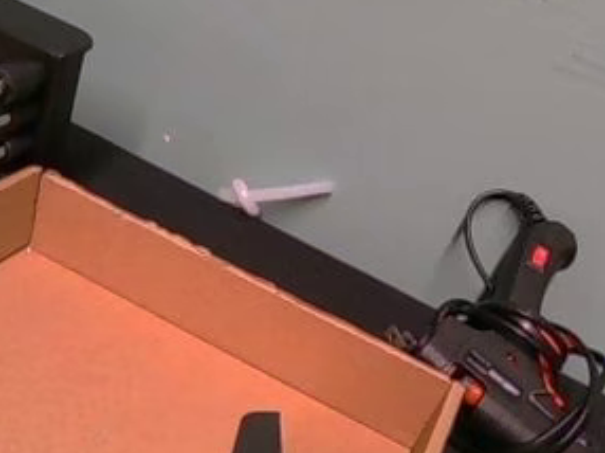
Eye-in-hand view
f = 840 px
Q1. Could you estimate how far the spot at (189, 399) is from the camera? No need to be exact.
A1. 33 centimetres

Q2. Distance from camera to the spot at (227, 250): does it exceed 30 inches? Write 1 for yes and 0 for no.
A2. 0

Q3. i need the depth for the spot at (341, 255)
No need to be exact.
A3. 46 centimetres

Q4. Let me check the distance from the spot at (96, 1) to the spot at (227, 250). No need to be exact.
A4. 16 centimetres

